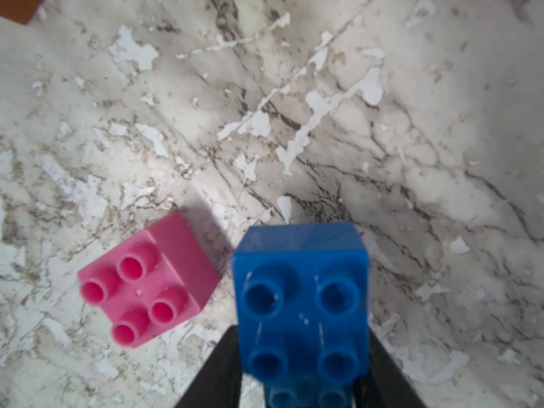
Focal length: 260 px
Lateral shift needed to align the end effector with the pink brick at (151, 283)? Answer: left by 46 millimeters
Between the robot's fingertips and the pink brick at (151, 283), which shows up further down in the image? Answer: the robot's fingertips
